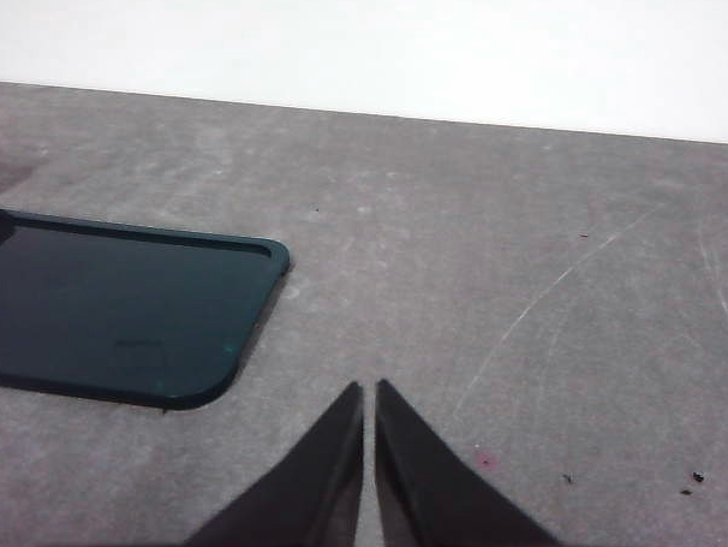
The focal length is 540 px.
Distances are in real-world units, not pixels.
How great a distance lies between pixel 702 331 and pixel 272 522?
1.169 ft

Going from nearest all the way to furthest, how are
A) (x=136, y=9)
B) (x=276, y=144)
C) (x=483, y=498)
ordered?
(x=483, y=498) → (x=276, y=144) → (x=136, y=9)

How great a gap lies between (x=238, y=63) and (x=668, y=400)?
601 millimetres

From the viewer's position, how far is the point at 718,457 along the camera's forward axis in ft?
0.858

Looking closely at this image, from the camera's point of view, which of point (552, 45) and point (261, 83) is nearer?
point (552, 45)

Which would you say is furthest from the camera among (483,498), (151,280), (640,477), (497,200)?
(497,200)

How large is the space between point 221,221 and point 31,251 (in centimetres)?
13.3

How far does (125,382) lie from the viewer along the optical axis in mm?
280

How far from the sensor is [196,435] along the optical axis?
0.849 ft

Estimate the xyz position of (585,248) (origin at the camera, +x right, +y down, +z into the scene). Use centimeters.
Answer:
(17.6, -2.0, 43.0)

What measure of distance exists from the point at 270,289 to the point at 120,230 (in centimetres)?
14.1

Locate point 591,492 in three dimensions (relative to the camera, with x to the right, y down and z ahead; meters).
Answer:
(0.101, 0.097, 0.242)

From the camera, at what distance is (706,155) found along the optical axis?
0.628 metres

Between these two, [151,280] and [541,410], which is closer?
[541,410]

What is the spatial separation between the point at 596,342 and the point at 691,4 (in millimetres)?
469

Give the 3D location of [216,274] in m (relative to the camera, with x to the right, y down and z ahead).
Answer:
(-0.100, 0.001, 0.369)

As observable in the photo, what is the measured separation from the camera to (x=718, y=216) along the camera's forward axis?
0.490 m

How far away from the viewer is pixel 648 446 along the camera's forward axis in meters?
0.265

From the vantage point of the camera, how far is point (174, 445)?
253 mm

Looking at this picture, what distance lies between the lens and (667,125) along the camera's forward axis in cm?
65.4

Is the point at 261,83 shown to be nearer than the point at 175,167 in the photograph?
No

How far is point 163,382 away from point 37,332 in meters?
0.091

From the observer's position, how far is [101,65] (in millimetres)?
703
